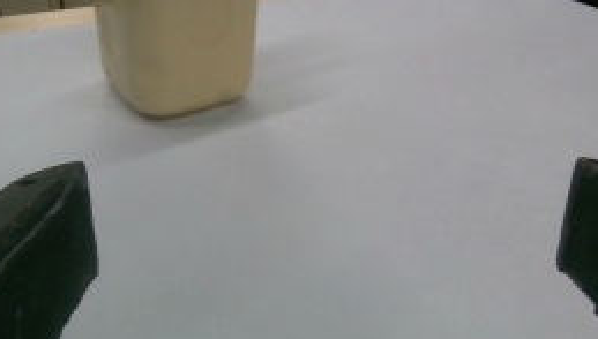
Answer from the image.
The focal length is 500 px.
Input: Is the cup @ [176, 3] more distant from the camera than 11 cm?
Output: yes
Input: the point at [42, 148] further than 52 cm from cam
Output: no
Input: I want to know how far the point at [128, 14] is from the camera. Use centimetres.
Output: 25.9
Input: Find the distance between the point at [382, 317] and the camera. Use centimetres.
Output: 20.3
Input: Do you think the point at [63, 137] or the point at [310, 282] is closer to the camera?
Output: point at [310, 282]
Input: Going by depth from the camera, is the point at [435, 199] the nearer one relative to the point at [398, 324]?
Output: no
